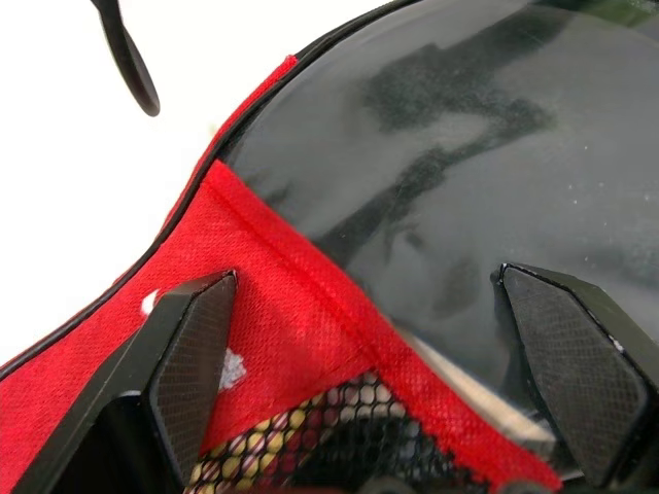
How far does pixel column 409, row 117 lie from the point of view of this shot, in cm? 12.0
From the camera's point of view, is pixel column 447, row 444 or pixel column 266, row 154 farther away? pixel column 266, row 154
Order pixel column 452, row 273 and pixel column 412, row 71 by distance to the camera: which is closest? pixel column 452, row 273
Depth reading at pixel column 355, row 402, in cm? 9.1
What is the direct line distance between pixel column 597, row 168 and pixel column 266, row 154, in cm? 9.2
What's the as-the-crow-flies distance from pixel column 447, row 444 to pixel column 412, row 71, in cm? 10.4
